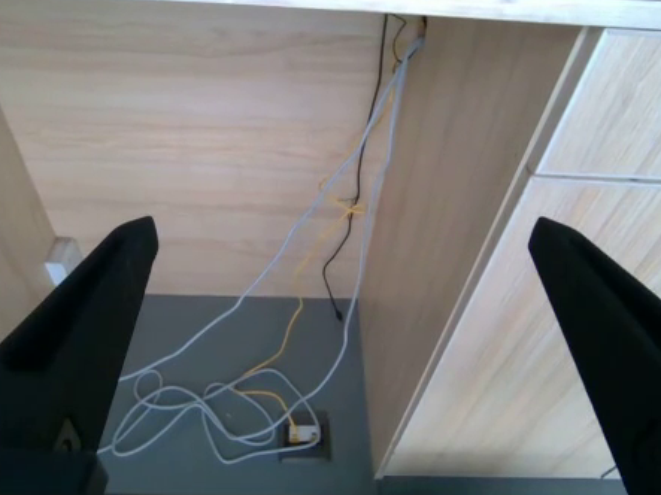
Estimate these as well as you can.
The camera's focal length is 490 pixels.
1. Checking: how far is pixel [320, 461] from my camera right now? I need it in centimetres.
96.6 centimetres.
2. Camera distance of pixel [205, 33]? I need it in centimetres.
76.0 centimetres.
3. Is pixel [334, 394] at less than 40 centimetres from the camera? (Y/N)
N.
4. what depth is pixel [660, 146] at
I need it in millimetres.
389 millimetres.
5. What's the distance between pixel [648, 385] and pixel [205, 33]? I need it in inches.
31.4 inches.
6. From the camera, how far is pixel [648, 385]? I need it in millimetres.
84 millimetres.
